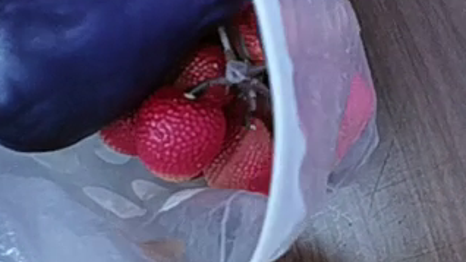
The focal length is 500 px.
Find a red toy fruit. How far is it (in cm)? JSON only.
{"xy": [180, 131], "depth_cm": 19.6}
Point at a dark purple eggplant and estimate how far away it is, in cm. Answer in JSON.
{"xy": [74, 35], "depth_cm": 16.0}
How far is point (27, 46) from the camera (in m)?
0.16
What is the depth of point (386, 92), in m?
0.32
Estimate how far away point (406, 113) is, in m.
0.31
